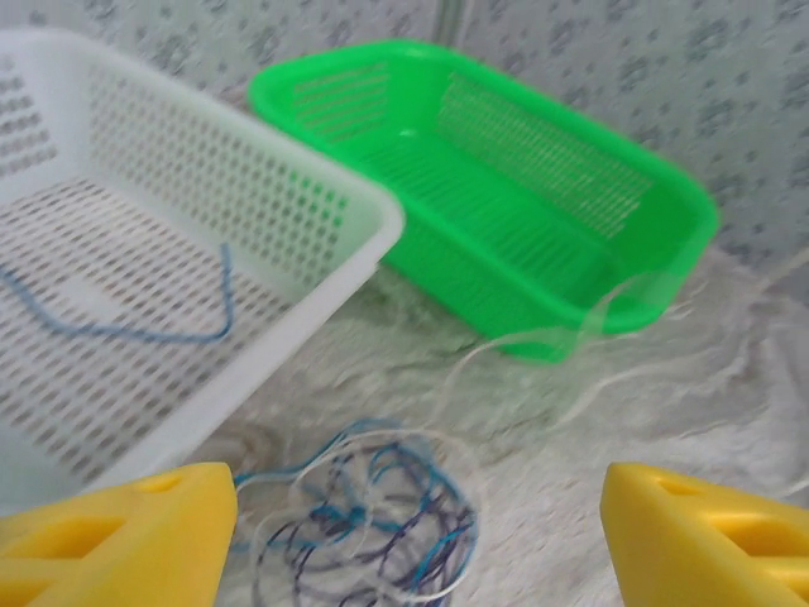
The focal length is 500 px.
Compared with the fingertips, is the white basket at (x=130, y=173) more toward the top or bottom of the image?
top
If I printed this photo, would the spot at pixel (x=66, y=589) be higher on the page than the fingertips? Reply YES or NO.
NO
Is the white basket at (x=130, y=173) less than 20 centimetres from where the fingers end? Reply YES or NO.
NO
